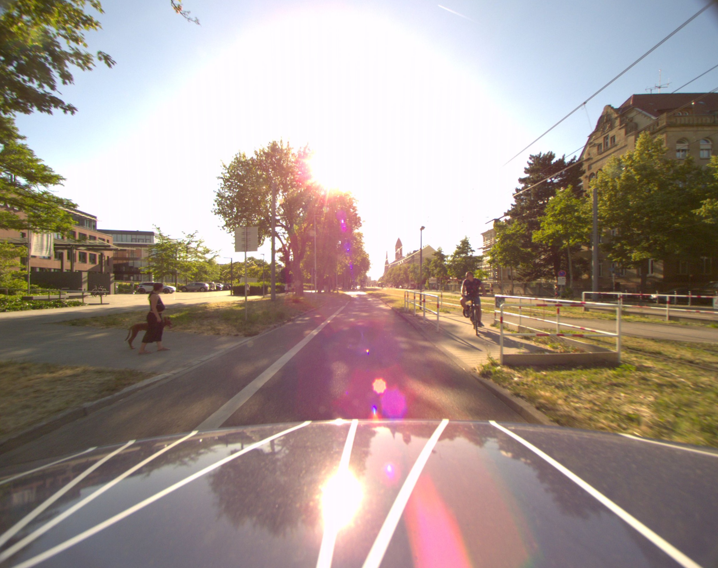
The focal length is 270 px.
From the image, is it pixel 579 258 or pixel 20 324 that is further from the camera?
pixel 579 258

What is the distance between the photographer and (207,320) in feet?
38.9

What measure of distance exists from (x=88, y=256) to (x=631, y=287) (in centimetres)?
8906

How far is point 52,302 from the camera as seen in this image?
16235mm

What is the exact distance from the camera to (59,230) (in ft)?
37.9

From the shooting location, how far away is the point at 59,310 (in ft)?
44.8

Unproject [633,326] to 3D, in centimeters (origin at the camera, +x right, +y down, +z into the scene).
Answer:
(951, 148, 940)

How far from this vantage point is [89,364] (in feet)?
18.5

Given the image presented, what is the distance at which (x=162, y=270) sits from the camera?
135ft

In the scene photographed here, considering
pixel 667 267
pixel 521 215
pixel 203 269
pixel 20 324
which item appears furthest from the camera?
pixel 203 269

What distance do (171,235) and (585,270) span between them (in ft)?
195

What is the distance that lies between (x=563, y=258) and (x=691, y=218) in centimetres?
1830

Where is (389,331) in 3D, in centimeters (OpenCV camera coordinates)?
(107, 169, 948)

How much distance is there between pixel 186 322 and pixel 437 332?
10.0m

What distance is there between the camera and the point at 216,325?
10.7 m

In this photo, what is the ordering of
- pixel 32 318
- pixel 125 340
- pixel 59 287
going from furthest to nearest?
pixel 59 287 → pixel 32 318 → pixel 125 340

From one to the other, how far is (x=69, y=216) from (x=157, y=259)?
37.5m

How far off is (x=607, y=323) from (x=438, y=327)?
6.40m

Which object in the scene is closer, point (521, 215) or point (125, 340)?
point (125, 340)

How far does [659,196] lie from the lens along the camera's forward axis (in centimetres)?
2021

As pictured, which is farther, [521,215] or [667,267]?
[521,215]

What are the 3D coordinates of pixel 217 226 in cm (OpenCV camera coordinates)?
(-1481, -596, 2765)

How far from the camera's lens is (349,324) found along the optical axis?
11455mm
